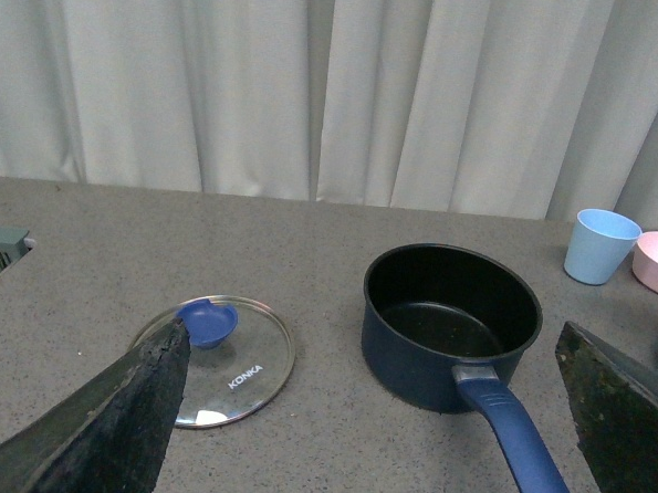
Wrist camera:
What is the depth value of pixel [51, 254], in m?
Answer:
0.581 m
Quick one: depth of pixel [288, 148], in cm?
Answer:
69.4 cm
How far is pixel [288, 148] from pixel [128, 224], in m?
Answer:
0.265 m
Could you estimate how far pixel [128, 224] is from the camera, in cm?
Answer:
65.1 cm
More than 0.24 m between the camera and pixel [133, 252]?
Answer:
yes
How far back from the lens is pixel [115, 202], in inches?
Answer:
27.8 in
